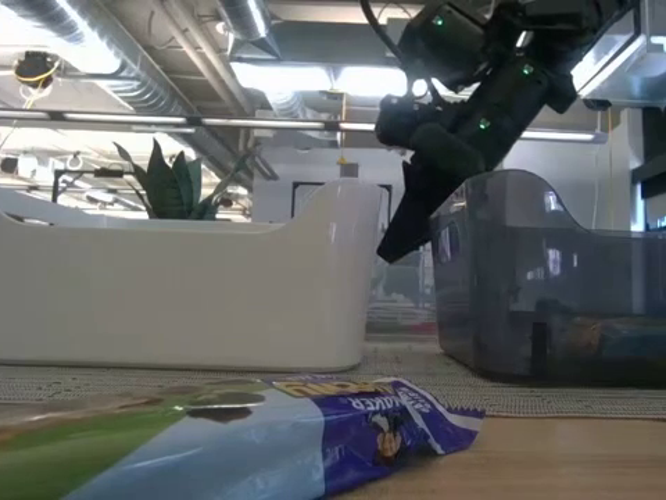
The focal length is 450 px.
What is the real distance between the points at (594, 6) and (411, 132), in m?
0.204
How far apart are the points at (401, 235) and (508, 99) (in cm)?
14.3
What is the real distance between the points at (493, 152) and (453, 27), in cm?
11.1
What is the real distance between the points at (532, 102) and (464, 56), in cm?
6.9
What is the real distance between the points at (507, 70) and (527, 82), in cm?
2.0
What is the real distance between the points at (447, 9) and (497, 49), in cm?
5.5
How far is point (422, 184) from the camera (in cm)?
35.4
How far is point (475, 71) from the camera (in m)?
0.393
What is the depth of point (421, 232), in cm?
36.6
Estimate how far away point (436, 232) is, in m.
0.427
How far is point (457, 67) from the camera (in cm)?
38.7
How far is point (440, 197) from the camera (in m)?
0.353
